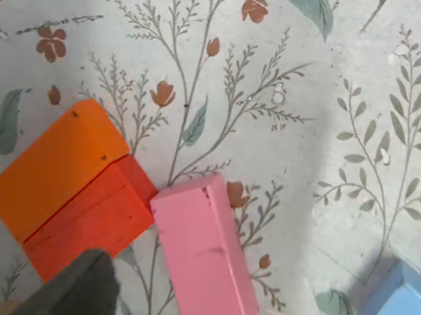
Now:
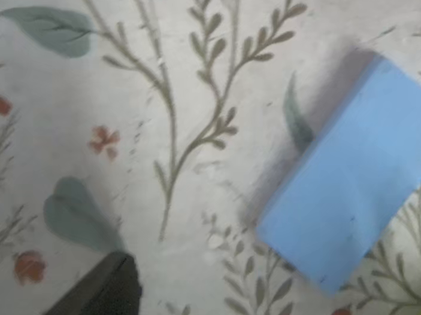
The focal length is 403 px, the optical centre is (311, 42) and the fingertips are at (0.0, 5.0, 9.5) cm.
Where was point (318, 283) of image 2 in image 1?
out of view
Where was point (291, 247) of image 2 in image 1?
out of view
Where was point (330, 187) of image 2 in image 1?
out of view
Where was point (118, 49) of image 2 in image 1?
out of view
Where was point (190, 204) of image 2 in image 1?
[395, 15]
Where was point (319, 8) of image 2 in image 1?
out of view
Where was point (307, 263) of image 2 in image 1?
out of view
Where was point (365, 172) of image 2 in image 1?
out of view
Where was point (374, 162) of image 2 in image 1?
out of view
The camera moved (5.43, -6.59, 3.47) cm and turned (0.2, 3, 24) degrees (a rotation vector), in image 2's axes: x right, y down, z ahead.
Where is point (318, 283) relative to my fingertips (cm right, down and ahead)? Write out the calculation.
In image 1: out of view, so can't triangulate
Depth ≈ 11.0 cm
Right of the camera ≈ 0.2 cm
Down from the camera ≈ 6.2 cm
From the fingertips = (right, down, depth) - fingertips = (0.2, 6.2, 11.0) - (0.0, 5.0, 9.5) = (0.2, 1.2, 1.5) cm
If I closed now, would that point be between the fingertips? maybe
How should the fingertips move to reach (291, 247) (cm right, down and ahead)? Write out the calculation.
In image 1: out of view, so can't triangulate
Depth ≈ 11.1 cm
Right of the camera ≈ -0.5 cm
Down from the camera ≈ 5.3 cm
From the fingertips = (right, down, depth) - fingertips = (-0.5, 5.3, 11.1) - (0.0, 5.0, 9.5) = (-0.5, 0.3, 1.6) cm
If I closed now, would that point be between the fingertips? maybe
